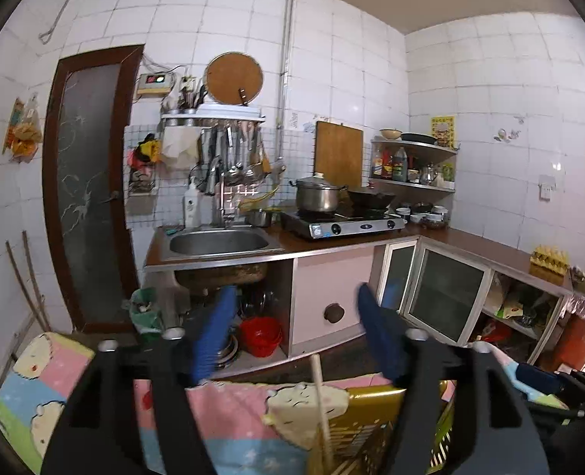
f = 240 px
Query: What depth does the camera see the point at <343, 340> at? Answer in a sentence.
Result: The photo places the point at <343, 340> at a depth of 135 centimetres.
Query: Of the point at <337, 329> and the point at <250, 249>, which sits deeper in the scene? Answer in a sentence.
Result: Out of the point at <337, 329> and the point at <250, 249>, the one further from the camera is the point at <337, 329>.
Query: What's the camera depth reading for the point at <422, 103>? Answer in a sentence.
Result: Seen from the camera, the point at <422, 103> lies at a depth of 173 centimetres.
Query: Tell me the distance from the viewpoint to the point at <208, 317>. Answer in a sentence.
Result: From the viewpoint of this photo, the point at <208, 317> is 9 centimetres away.
Query: how far away is the point at <182, 266> from the camera in this shot
Answer in a sentence.
Result: The estimated depth of the point at <182, 266> from the camera is 80 centimetres.
Query: What distance separates the point at <234, 170> from the camera? Answer in a sentence.
Result: From the lens, the point at <234, 170> is about 124 centimetres away.
Query: Any idea how far the point at <250, 249> is from the point at <337, 329>? Answer in a sentence.
Result: The actual distance between the point at <250, 249> and the point at <337, 329> is close to 78 centimetres.
